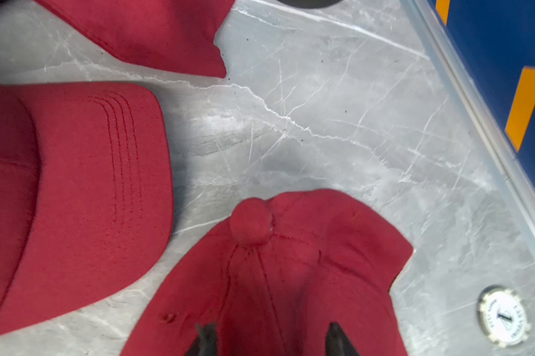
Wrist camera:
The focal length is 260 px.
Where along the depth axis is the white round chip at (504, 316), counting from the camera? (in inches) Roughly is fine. 8 in
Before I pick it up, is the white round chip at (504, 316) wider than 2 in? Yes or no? no
